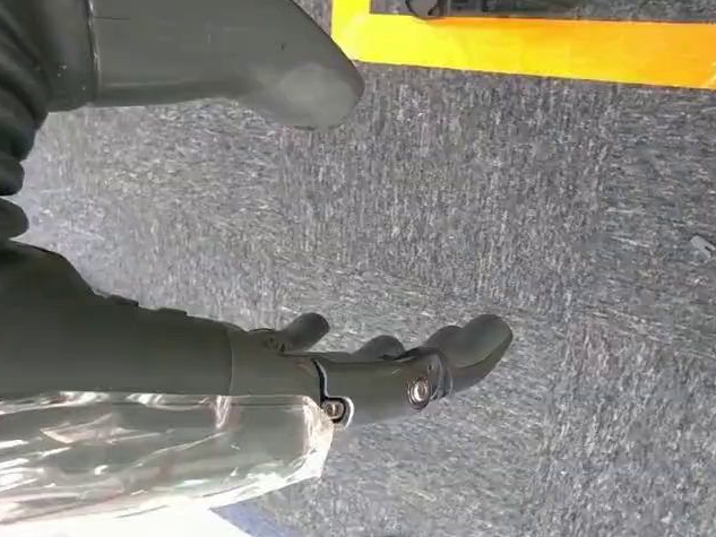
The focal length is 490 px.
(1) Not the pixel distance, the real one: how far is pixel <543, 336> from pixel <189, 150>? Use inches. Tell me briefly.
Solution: Just about 27.4 inches.
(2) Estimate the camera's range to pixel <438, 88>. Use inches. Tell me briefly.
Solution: Pixel <438, 88> sits about 25.2 inches away.
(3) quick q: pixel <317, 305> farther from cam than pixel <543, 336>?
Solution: yes
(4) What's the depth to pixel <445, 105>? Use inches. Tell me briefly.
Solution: 25.3 inches from the camera.
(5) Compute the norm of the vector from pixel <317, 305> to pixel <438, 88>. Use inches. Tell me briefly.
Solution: Around 16.6 inches.
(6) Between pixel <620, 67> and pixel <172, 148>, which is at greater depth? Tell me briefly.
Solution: Pixel <172, 148> is farther.
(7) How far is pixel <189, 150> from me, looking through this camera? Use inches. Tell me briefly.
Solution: Depth: 36.2 inches.
